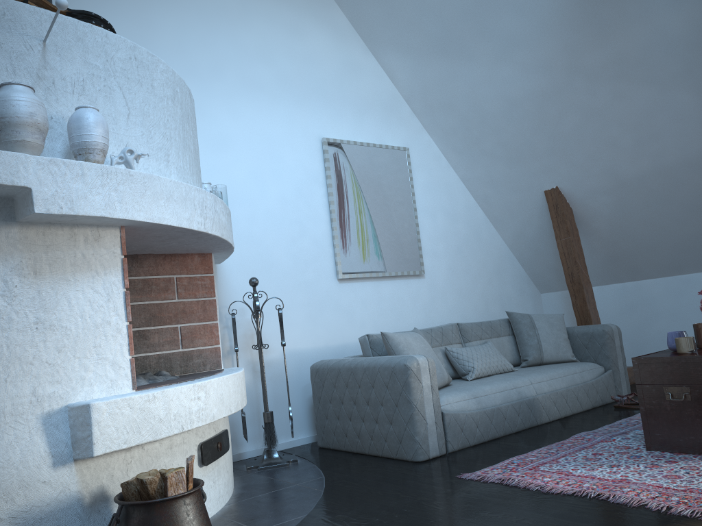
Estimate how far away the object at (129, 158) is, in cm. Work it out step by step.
Endpoints: (110, 164), (147, 155)
True size ≈ 16.9 cm
Size in pixels = √((147 − 110)² + (164 − 155)²) = 38 px
Focal length ≈ 610 px
Distance from the camera = focal length × true size ÷ size in pixels = 610 × 16.9 ÷ 38 = 271.3 cm
